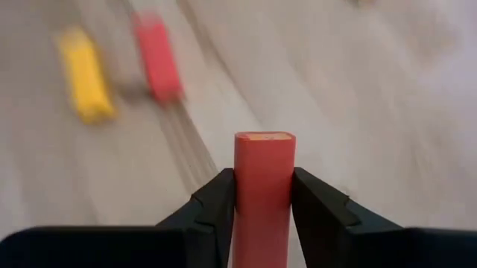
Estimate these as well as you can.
In the real world, how wide is the red block at column 150, row 26? Reply in plain English. Probably around 25 mm.
Hey, how wide's the longer yellow block at column 92, row 100? Reply in plain English. Maybe 28 mm.
Tell me the distance from the camera to the red block at column 150, row 26. Reply in plain English. The red block at column 150, row 26 sits about 207 mm away.
